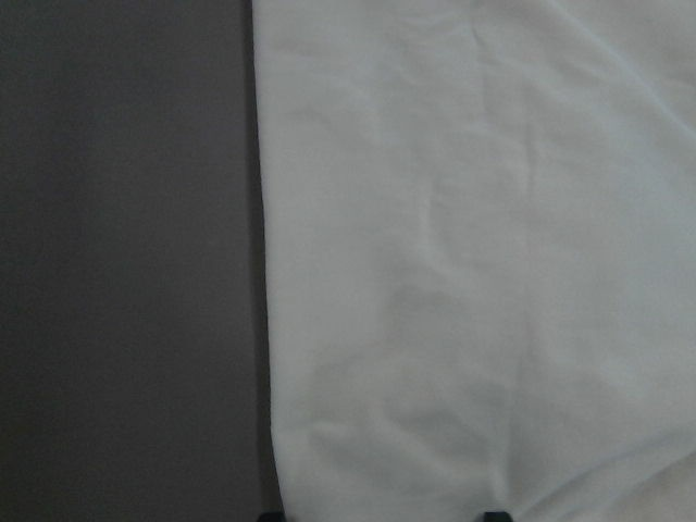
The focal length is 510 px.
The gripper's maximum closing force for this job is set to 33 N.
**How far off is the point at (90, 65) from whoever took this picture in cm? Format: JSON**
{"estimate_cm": 17.2}

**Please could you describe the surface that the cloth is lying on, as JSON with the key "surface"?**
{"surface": "plain dark grey surface"}

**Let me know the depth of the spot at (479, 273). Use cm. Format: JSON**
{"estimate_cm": 18.2}

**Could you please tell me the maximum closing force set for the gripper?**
The maximum closing force is set to 33 N.

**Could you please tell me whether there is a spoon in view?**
No, there is no spoon in view.

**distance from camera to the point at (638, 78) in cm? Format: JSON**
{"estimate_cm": 19.9}

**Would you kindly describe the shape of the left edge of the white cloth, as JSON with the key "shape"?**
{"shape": "nearly straight"}

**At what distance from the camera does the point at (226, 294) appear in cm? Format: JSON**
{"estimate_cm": 17.3}

